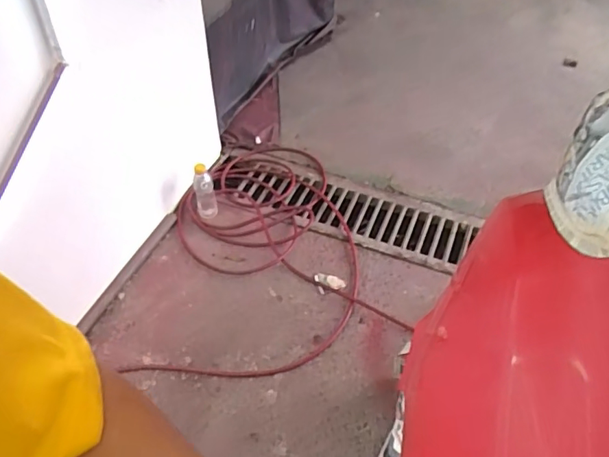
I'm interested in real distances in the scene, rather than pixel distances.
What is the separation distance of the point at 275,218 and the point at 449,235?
630mm

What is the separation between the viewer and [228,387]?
1385 mm

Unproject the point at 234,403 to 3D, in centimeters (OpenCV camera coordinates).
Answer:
(-18.6, 46.2, 135.7)

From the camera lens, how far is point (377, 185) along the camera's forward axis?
6.213 ft

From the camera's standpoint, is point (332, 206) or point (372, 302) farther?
point (332, 206)

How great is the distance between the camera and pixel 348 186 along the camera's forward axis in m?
1.922

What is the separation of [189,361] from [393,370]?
1.854 feet

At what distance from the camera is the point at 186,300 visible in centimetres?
160.0

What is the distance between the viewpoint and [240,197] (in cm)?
188.0

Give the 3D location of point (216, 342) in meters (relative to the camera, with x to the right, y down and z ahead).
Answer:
(-0.259, 0.336, 1.505)

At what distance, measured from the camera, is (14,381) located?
0.260 m

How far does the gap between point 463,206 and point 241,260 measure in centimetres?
79.7

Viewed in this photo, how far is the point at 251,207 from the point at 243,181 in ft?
0.522

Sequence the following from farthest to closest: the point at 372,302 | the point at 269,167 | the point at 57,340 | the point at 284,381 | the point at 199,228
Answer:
the point at 269,167 > the point at 199,228 > the point at 372,302 > the point at 284,381 > the point at 57,340

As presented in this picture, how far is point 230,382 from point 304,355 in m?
0.217

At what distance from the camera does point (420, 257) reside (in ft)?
5.628

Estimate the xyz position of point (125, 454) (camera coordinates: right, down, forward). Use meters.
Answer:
(-0.104, 0.131, 0.297)

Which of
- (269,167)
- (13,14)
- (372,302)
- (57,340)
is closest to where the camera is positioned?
(57,340)

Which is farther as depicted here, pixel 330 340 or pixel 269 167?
pixel 269 167

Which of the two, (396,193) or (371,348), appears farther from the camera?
(396,193)

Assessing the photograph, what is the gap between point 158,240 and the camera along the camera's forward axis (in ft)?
5.718

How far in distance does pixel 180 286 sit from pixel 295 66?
1292 millimetres

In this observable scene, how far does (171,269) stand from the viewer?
1.668 m
